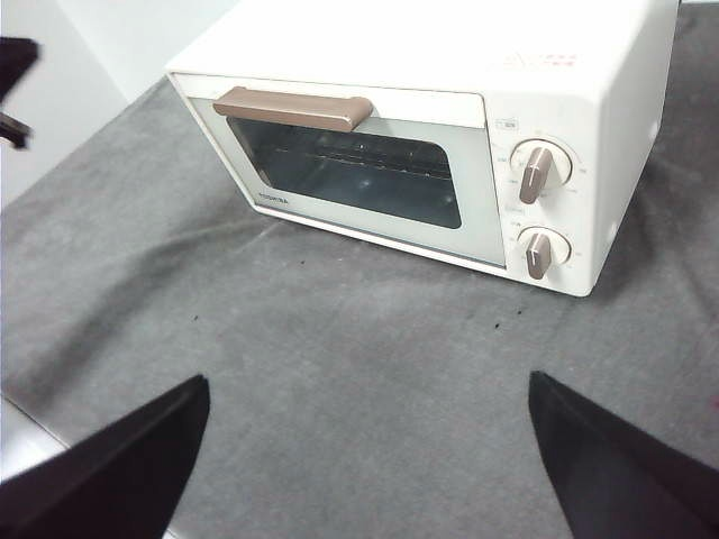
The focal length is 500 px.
1. What's the 3D distance the surface at (600, 175) to the surface at (322, 237)? In cm, please.
31.3
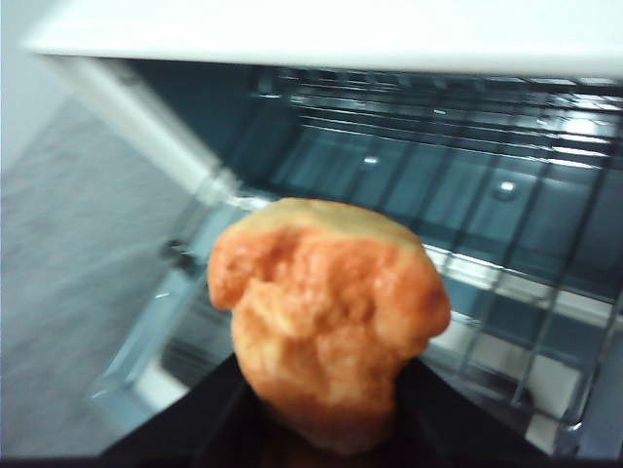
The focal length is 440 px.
2. What's the 3D distance the surface at (597, 449) to the surface at (528, 291)? In cm, please.
8.1
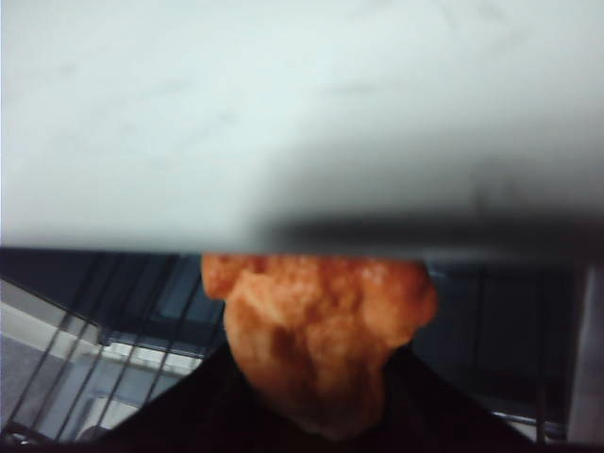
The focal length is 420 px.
3. What's the 3D distance the surface at (238, 380) to the surface at (98, 243)? In cm, please.
3.8
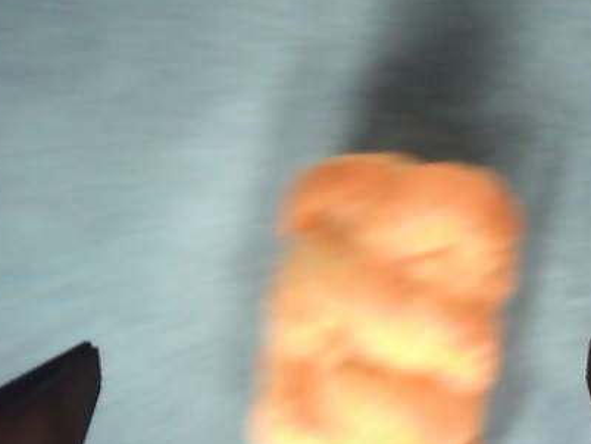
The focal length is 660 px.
4. What's the 3D distance the surface at (166, 9) to the surface at (357, 8)? In cm, please.
5.6
